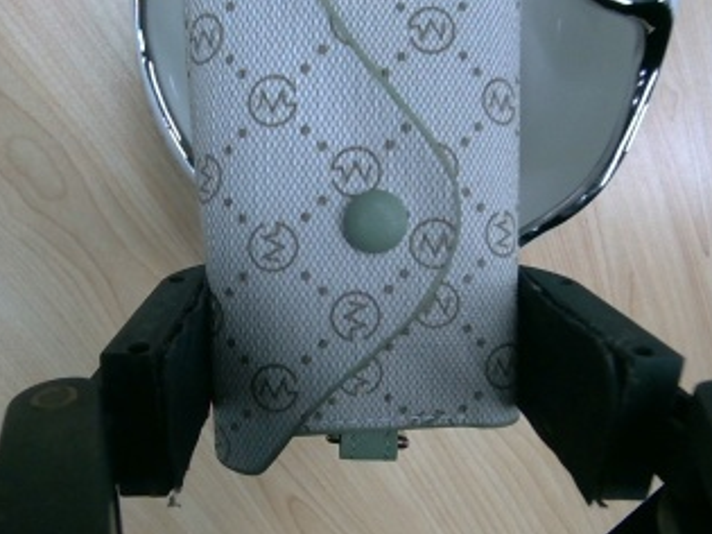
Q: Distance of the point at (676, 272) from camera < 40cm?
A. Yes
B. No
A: A. Yes
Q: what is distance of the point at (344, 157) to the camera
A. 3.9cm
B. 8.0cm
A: B. 8.0cm
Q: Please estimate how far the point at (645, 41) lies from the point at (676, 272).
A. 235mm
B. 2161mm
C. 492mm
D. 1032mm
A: A. 235mm
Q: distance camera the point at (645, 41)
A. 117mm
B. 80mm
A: A. 117mm
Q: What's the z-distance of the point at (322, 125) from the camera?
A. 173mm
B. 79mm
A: B. 79mm
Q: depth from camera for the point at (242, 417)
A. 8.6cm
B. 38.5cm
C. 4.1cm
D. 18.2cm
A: A. 8.6cm
